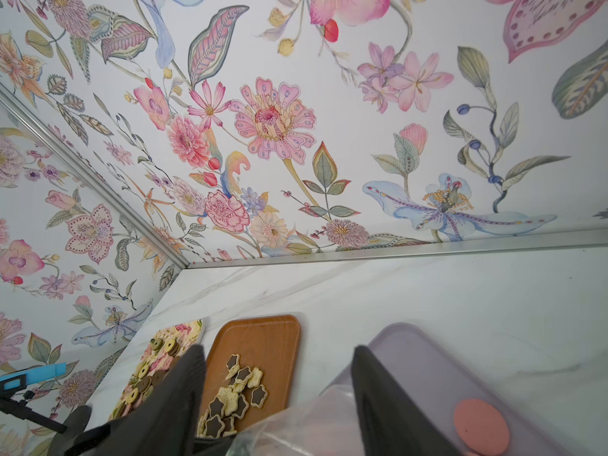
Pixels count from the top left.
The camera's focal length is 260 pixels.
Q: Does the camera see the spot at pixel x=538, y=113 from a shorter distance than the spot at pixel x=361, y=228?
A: yes
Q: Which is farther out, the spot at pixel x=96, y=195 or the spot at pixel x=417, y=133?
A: the spot at pixel x=96, y=195
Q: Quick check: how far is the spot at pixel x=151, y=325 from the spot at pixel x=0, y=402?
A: 33.3cm
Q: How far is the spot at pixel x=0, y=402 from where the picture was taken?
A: 51.3cm
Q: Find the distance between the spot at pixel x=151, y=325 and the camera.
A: 77.5cm
